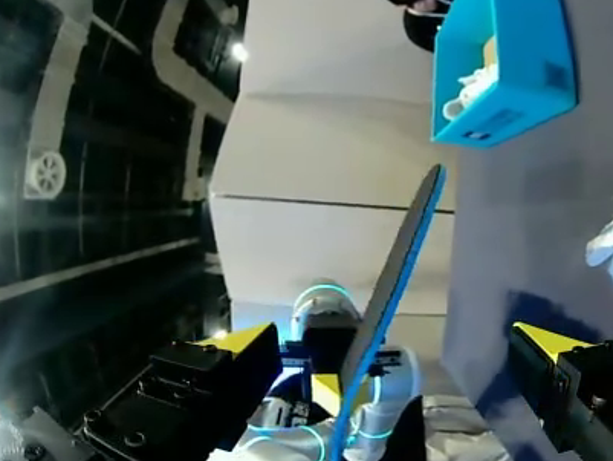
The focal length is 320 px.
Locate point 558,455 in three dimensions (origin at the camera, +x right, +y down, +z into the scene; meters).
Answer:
(0.336, 0.355, 0.280)

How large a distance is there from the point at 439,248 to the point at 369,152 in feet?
2.237

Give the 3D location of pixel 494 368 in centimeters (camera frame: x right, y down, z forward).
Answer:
(37.9, 30.6, 55.7)

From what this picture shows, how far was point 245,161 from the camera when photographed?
181.5cm

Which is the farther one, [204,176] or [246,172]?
[204,176]

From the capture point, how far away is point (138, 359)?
14.374ft

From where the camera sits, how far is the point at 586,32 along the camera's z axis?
0.865 ft

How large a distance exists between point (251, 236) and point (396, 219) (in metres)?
0.840

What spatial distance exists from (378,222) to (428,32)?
101.4 cm

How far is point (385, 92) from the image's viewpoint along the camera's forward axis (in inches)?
71.56

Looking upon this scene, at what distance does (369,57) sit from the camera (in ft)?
5.695

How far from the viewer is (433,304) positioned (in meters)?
1.915

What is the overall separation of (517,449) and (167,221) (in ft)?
17.869

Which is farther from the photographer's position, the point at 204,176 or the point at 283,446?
the point at 204,176

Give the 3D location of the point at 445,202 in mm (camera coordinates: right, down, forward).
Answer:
(745, -147, 1615)

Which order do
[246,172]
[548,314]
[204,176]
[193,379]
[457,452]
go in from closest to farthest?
[193,379] < [548,314] < [457,452] < [246,172] < [204,176]

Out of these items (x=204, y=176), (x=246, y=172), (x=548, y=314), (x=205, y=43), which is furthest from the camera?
(x=204, y=176)

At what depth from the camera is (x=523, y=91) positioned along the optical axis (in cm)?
33.3

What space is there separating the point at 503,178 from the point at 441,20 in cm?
103.3

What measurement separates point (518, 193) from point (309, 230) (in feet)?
4.399

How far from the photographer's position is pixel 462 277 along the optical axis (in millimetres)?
809

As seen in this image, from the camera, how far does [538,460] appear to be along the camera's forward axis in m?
0.326
